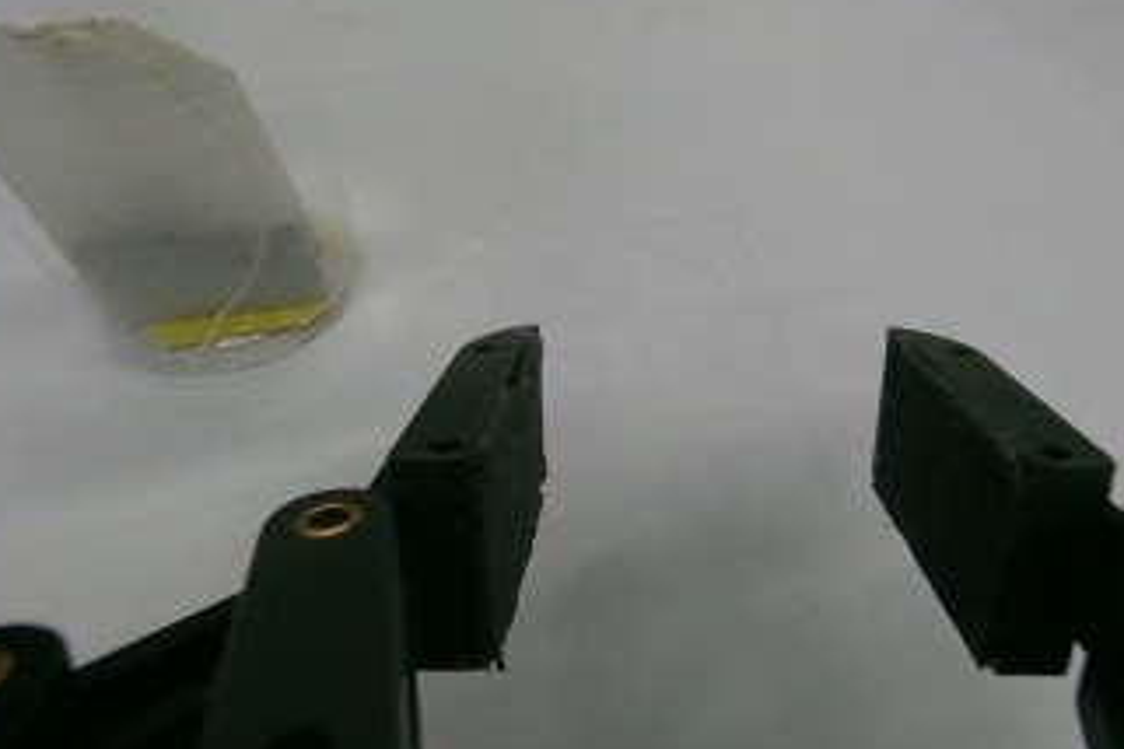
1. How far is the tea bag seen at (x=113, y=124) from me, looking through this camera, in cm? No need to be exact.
11 centimetres
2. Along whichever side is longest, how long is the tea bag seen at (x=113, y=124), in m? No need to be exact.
0.06 metres
